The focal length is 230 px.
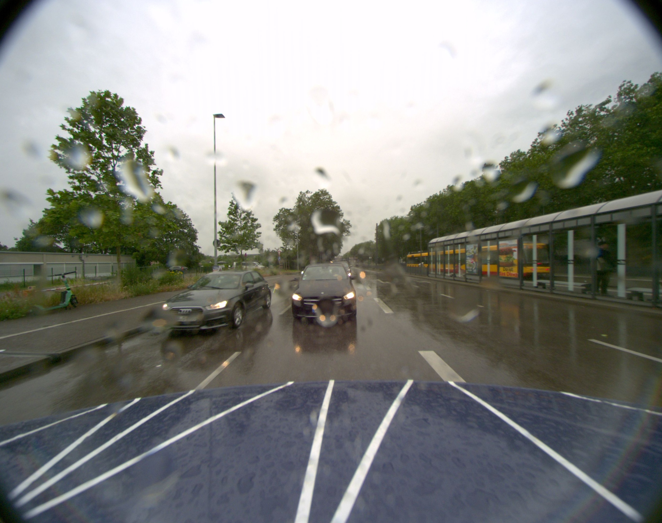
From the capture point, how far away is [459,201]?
42.9m

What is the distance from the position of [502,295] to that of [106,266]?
55802 millimetres

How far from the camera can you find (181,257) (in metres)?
49.6

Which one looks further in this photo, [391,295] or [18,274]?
[18,274]

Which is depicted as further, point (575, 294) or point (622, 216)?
point (575, 294)

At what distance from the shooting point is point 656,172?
1948cm

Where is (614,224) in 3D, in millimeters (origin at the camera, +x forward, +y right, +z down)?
(6770, 8220, -1149)

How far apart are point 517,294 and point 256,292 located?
10486mm

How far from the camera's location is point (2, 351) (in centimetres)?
439

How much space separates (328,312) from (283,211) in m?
46.4

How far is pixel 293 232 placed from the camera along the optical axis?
5045 centimetres

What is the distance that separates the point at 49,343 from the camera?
4.82 metres

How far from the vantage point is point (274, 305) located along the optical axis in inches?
357

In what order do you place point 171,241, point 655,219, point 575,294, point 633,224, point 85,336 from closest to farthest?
point 85,336, point 655,219, point 633,224, point 575,294, point 171,241

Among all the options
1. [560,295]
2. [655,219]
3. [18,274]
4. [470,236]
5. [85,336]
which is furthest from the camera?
[18,274]

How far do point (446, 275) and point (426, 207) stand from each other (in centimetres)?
4435

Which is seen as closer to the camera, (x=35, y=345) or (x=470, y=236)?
(x=35, y=345)

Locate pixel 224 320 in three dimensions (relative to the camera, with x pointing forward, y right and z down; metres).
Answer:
(5.25, -2.44, 1.28)

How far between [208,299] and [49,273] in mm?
45048

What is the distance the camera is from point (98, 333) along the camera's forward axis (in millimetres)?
5576

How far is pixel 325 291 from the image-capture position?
628 cm

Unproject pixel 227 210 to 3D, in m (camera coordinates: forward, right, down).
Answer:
(21.30, -9.57, -4.96)

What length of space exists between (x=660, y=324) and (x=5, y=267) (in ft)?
171
